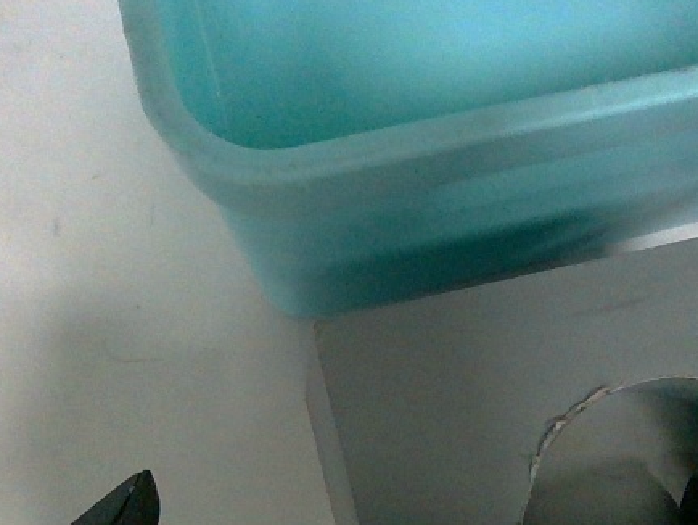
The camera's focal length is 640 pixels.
Operator: how much left or right till im lined up with the blue box near (480, 158)
Reply in plain English.
Robot: My estimate is 0.8cm right.
Operator: Tell me whether the blue box near (480, 158) is above or below the gripper axis in the wrist view, and how far. Reply in plain English.
Robot: The blue box near (480, 158) is 4.9cm up.
Operator: Compute the distance along the gripper's forward axis from the finger tips to the blue box near (480, 158). Reply in plain English.
Robot: About 0.7cm along the axis.
